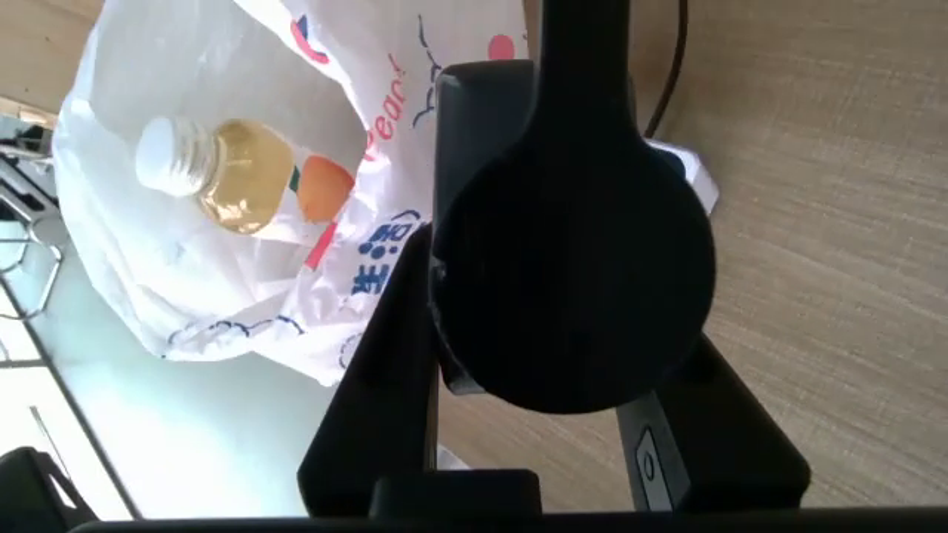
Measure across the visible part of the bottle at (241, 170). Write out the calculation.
True size ≈ 6.0 cm
Edges: (215, 221), (265, 125)
Size in pixels = √((265 − 215)² + (221 − 125)²) = 108 px
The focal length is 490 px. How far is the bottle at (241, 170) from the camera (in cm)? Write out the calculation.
Depth = focal length × true size / size in pixels = 490 × 6.0 / 108 = 27.2 cm
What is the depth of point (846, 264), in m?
0.23
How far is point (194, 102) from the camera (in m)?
0.38
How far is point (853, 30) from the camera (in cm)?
24.4
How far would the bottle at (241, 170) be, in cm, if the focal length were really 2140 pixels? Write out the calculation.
Depth = focal length × true size / size in pixels = 2140 × 6.0 / 108 = 118.9 cm
